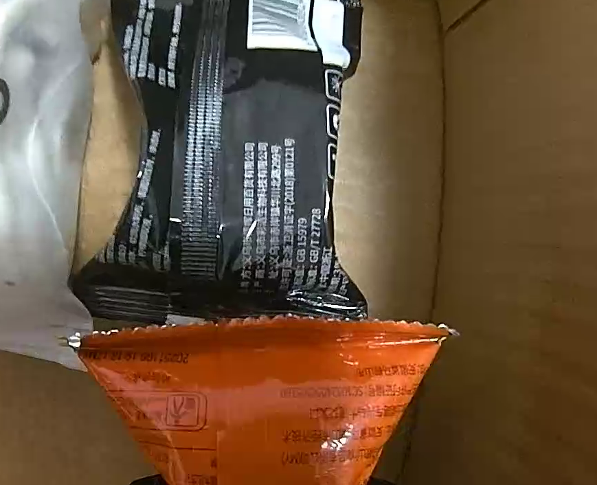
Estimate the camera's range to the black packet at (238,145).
9.6 centimeters.

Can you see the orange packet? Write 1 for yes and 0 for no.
1

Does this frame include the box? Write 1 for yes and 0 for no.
1

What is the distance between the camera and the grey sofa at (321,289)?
Not visible.

